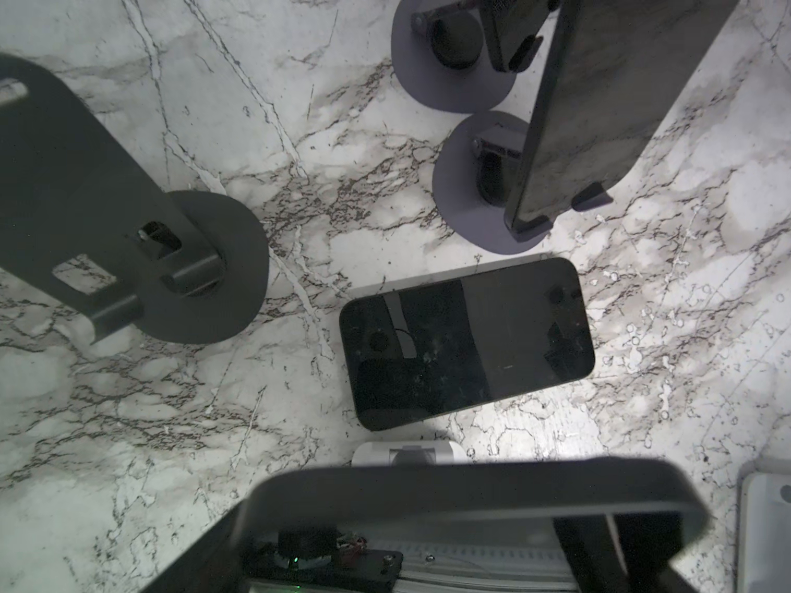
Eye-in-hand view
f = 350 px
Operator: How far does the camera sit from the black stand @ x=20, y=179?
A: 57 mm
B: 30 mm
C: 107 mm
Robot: C: 107 mm
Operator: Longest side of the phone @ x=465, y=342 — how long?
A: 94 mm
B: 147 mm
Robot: B: 147 mm
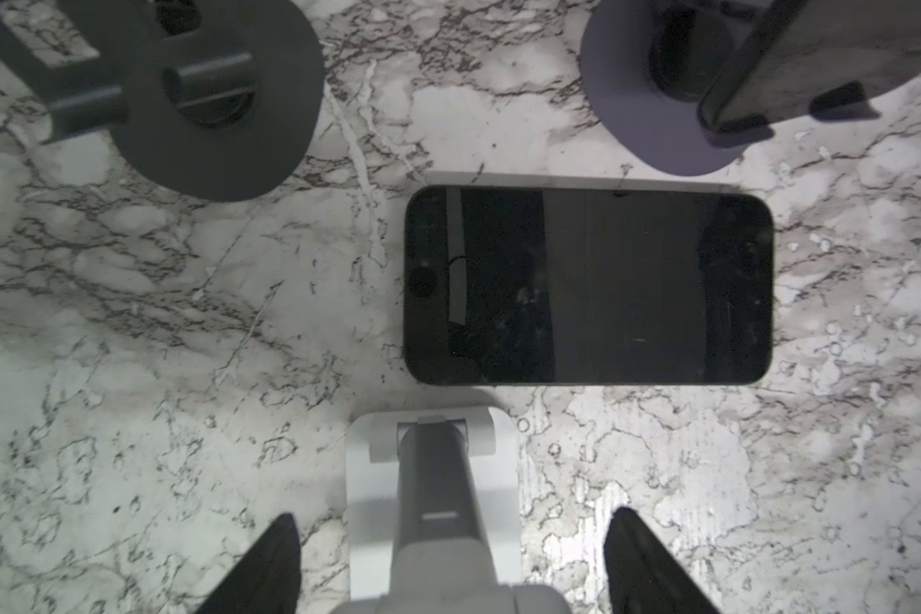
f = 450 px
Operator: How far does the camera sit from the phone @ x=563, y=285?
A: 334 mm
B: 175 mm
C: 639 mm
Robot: B: 175 mm
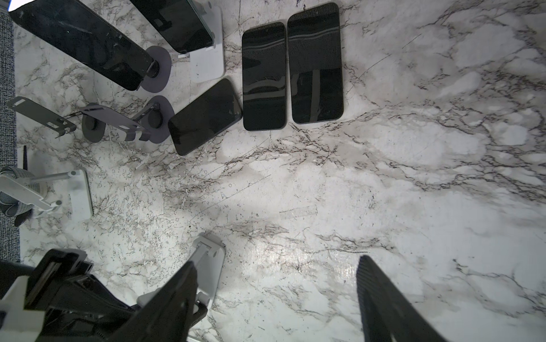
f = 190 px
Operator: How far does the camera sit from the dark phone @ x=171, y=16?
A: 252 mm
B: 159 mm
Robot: A: 252 mm
